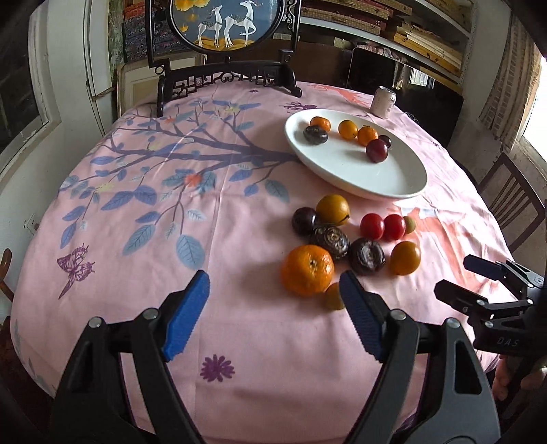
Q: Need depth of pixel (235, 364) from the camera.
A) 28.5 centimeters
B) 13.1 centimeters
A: B
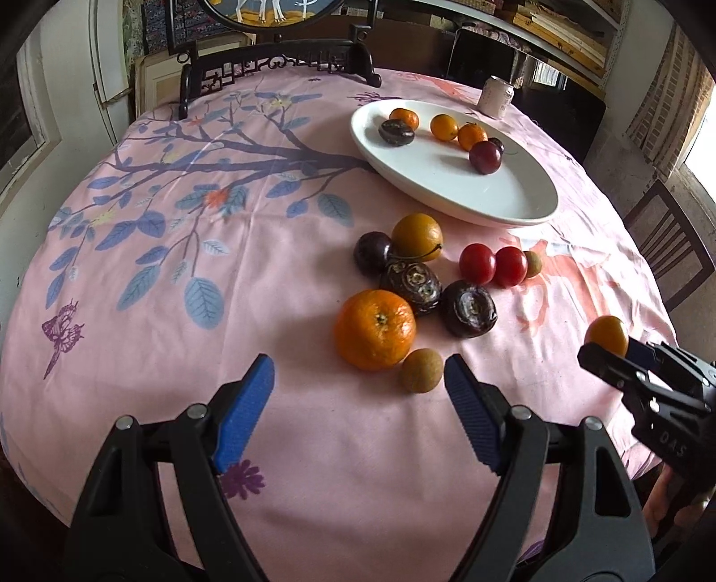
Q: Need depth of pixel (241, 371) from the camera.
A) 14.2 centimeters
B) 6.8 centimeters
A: A
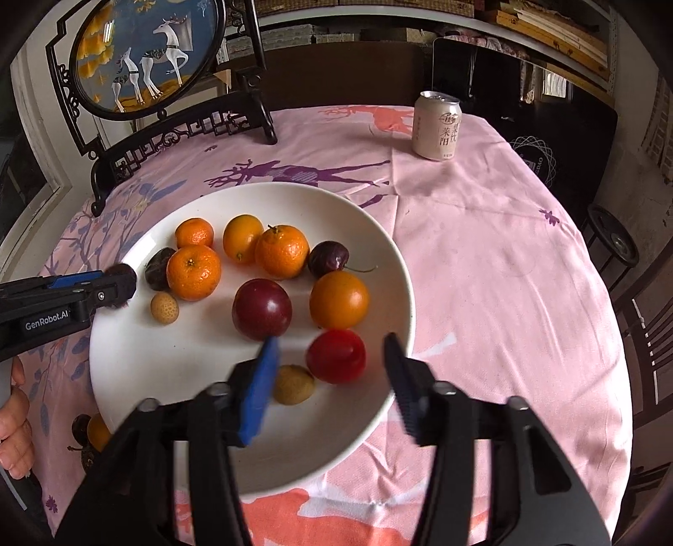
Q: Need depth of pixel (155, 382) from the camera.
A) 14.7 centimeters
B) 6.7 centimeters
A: A
